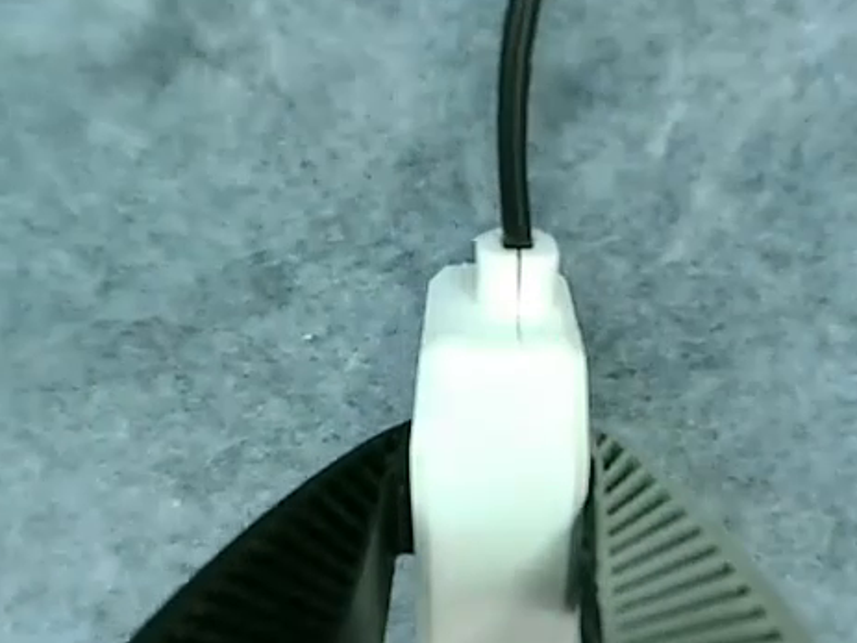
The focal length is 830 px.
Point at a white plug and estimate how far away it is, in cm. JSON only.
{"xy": [500, 386], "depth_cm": 9.8}
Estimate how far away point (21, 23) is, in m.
0.092
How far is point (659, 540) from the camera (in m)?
0.099
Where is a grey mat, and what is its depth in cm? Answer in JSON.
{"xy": [117, 163], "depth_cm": 10.2}
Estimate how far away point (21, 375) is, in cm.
12.0
